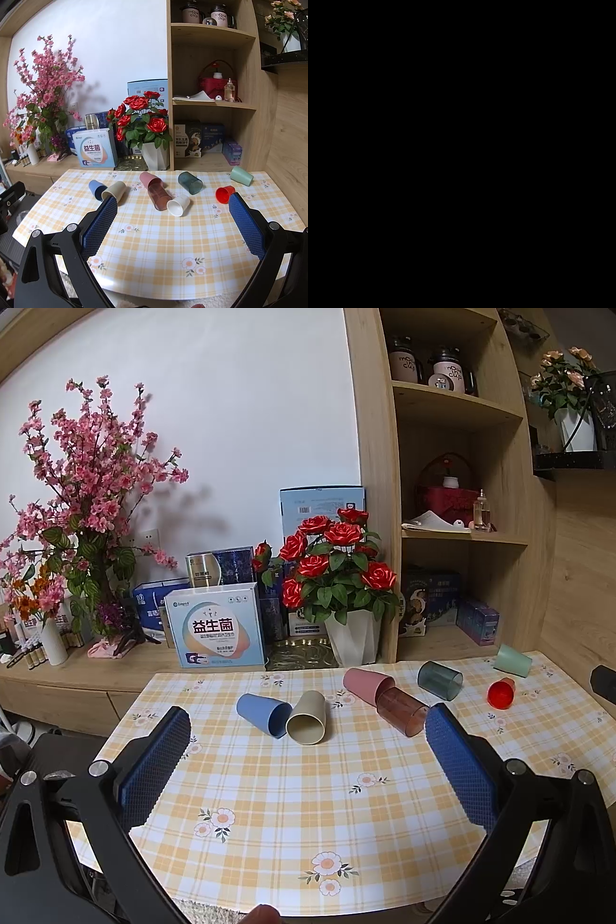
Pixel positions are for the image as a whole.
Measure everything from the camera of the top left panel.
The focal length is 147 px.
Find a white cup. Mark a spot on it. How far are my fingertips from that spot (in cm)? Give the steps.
Where the fingertips would meet: at (172, 198), depth ≈ 12.9 cm
White cup: at (179, 205), depth ≈ 48.1 cm
Forward = object depth - fingertip depth = 48.1 - 12.9 = 35.2 cm
Right of the fingertips ≈ 2.5 cm
Down from the fingertips ≈ 12.5 cm
Distance = √(forward² + right² + down²) = √(35.2² + 2.5² + 12.5²) = 37.4 cm
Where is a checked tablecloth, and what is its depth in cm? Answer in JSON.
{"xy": [164, 248], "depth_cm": 36.8}
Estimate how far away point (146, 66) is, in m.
0.843
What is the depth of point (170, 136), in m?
0.660
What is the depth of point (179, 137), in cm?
89.1
